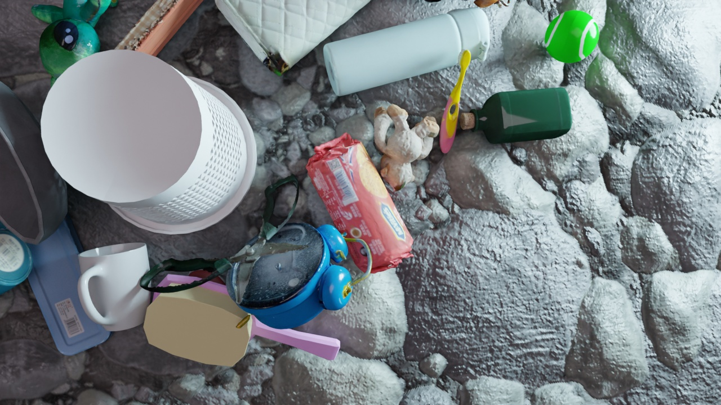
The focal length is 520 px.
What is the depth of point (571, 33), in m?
0.64
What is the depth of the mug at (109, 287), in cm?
57.7
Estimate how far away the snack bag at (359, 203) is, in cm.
62.8
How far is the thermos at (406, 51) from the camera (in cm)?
64.5
